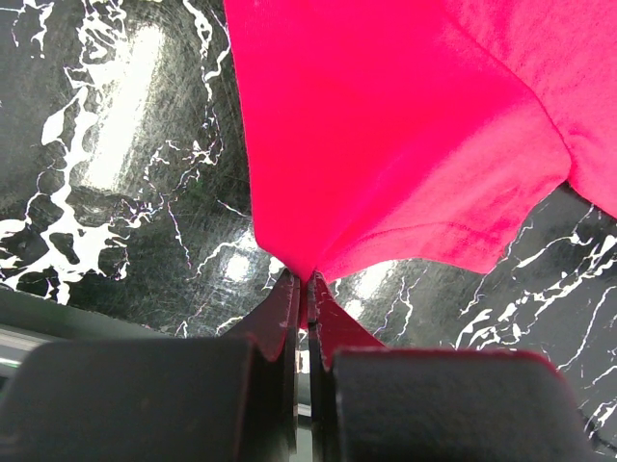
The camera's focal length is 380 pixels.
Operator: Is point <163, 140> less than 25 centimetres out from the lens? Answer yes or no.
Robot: yes
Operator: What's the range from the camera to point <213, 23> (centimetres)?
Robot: The z-distance from the camera to point <213, 23> is 15.0 centimetres.
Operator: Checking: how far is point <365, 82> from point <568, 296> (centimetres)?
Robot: Straight-line distance, point <365, 82> to point <568, 296>: 20.4 centimetres.
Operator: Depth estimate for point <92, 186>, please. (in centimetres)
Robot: The z-distance from the camera to point <92, 186> is 16.6 centimetres.
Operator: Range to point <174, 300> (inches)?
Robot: Point <174, 300> has a depth from the camera of 7.7 inches.
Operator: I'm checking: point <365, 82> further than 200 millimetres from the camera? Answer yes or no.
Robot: no
